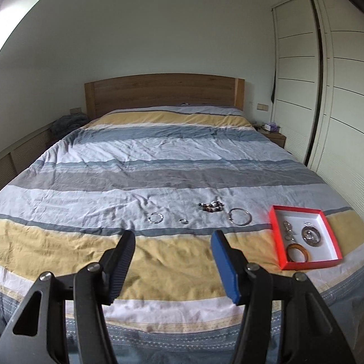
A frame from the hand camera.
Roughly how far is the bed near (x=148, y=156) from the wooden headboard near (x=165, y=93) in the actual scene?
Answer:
Straight-line distance, the bed near (x=148, y=156) to the wooden headboard near (x=165, y=93): 125.9 cm.
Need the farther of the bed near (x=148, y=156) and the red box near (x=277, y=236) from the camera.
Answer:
Between the bed near (x=148, y=156) and the red box near (x=277, y=236), the greater distance from the camera belongs to the bed.
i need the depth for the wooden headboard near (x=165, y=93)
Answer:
The image puts the wooden headboard near (x=165, y=93) at a depth of 172.7 cm.
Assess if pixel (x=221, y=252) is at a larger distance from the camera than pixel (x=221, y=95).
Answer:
No.
